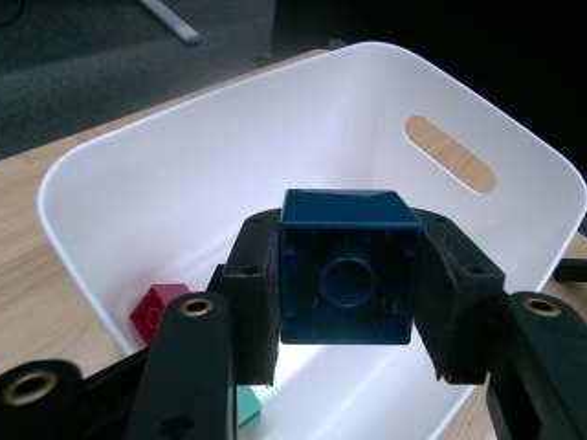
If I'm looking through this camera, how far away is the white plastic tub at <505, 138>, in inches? 10.2 in
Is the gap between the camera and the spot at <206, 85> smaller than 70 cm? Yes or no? no
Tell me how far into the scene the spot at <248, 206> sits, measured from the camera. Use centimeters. 31.6 cm
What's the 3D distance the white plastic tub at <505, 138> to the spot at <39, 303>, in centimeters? 33.5 cm
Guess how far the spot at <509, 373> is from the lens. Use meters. 0.068 m
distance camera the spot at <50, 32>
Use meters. 1.466 m
